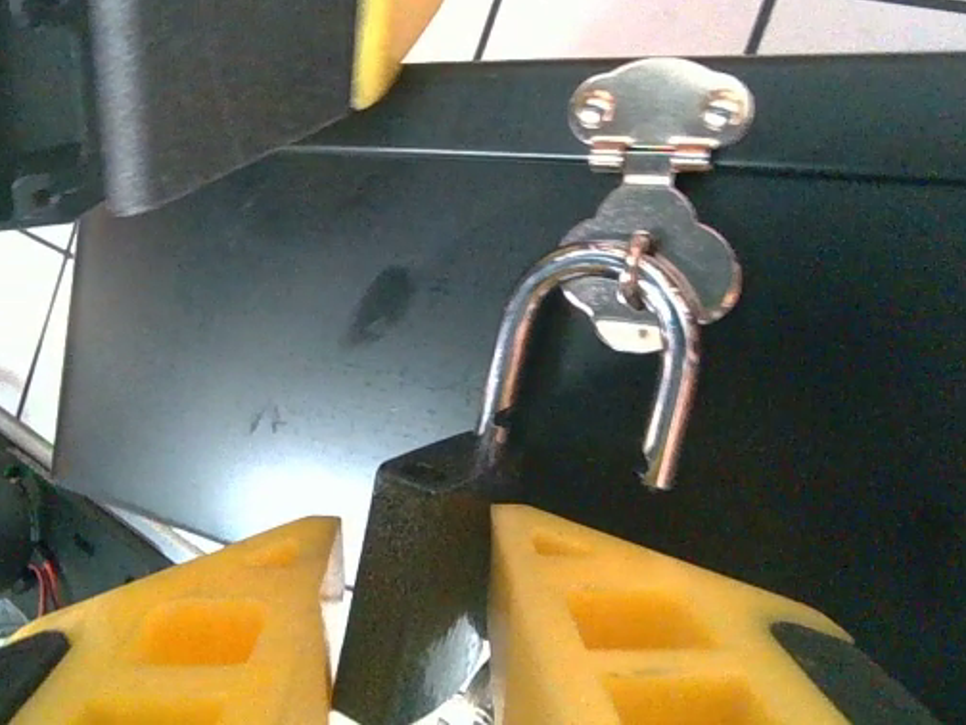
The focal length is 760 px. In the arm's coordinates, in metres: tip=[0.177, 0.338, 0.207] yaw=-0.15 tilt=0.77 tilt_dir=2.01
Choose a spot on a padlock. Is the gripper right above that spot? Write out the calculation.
Padlock: at (424, 572)
Spot straight below the gripper: (411, 552)
Offset right in the image ~ 0.007 m
Offset up in the image ~ 0.000 m
Image right, in the arm's axes = (cos(yaw), sin(yaw)) = (cos(-0.15), sin(-0.15)) = (0.989, -0.149)
Image up, in the arm's axes = (-sin(yaw), cos(yaw)) = (0.149, 0.989)
Move = offset right * image right + offset up * image up = 0.007 * (0.989, -0.149) + 0.000 * (0.149, 0.989) = (0.007, -0.001) m
Target = tip + move = (0.177, 0.338) + (0.007, -0.001) = (0.184, 0.337) m
Length of the move = sqrt(0.007**2 + (-0.001)**2) = 0.007 m
Lined up (within 0.02 m)? 0.007 < 0.02, so yes
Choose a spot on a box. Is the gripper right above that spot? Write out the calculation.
Box: at (261, 305)
Spot straight below the gripper: (411, 552)
Offset right in the image ~ -0.041 m
Offset up in the image ~ 0.034 m
Image right, in the arm's axes = (cos(yaw), sin(yaw)) = (cos(-0.15), sin(-0.15)) = (0.989, -0.149)
Image up, in the arm's axes = (-sin(yaw), cos(yaw)) = (0.149, 0.989)
Move = offset right * image right + offset up * image up = -0.041 * (0.989, -0.149) + 0.034 * (0.149, 0.989) = (-0.035, 0.040) m
Target = tip + move = (0.177, 0.338) + (-0.035, 0.040) = (0.142, 0.378) m
Length of the move = sqrt((-0.035)**2 + 0.040**2) = 0.053 m
Lined up (within 0.02 m)? 0.053 >= 0.02, so no
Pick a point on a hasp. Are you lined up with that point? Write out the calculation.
Hasp: at (660, 112)
Spot straight below the gripper: (411, 552)
Offset right in the image ~ 0.030 m
Offset up in the image ~ 0.056 m
Image right, in the arm's axes = (cos(yaw), sin(yaw)) = (cos(-0.15), sin(-0.15)) = (0.989, -0.149)
Image up, in the arm's axes = (-sin(yaw), cos(yaw)) = (0.149, 0.989)
Move = offset right * image right + offset up * image up = 0.030 * (0.989, -0.149) + 0.056 * (0.149, 0.989) = (0.038, 0.051) m
Target = tip + move = (0.177, 0.338) + (0.038, 0.051) = (0.215, 0.389) m
Length of the move = sqrt(0.038**2 + 0.051**2) = 0.064 m
Lined up (within 0.02 m)? 0.064 >= 0.02, so no
